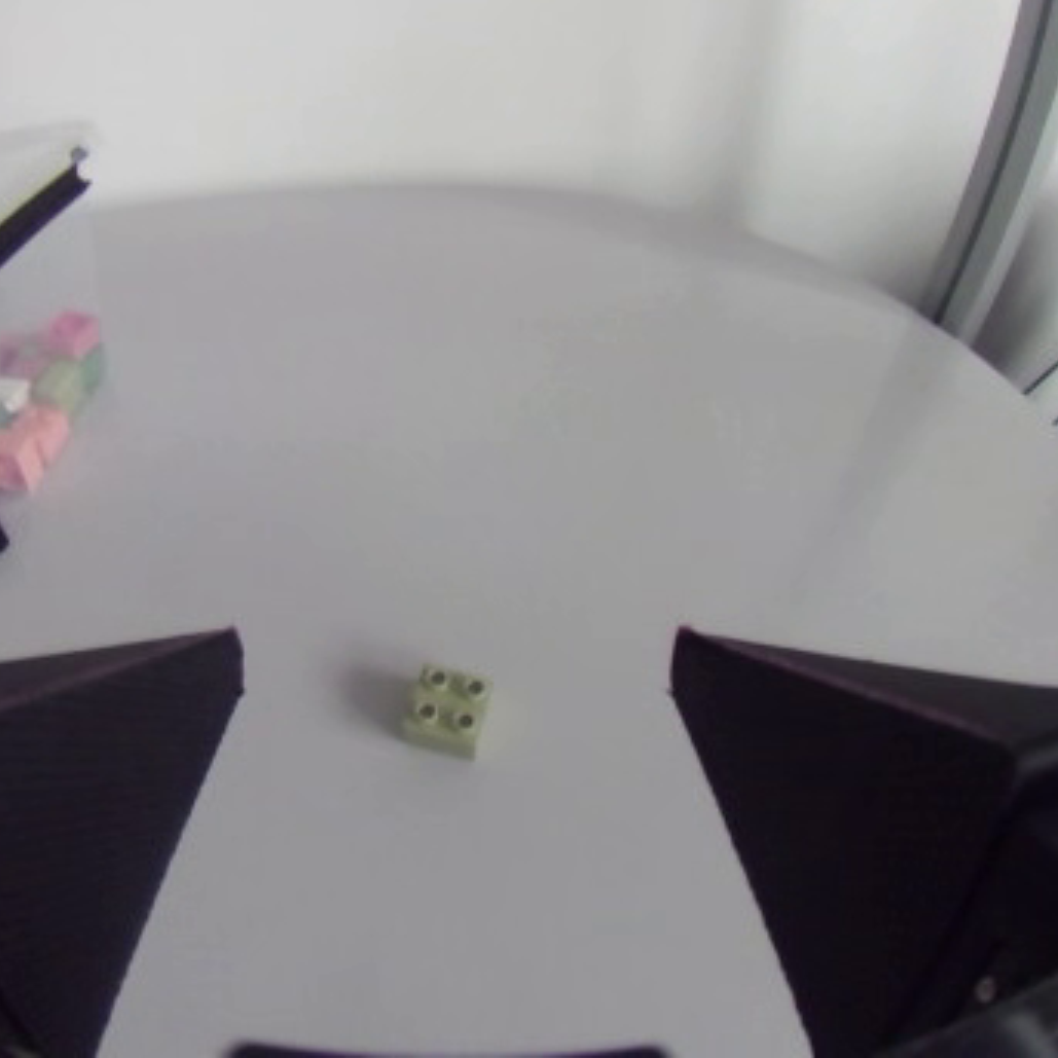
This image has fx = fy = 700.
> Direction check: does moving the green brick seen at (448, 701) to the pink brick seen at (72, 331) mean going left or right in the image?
left
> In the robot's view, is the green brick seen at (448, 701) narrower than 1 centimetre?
No
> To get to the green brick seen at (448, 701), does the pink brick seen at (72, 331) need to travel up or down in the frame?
down
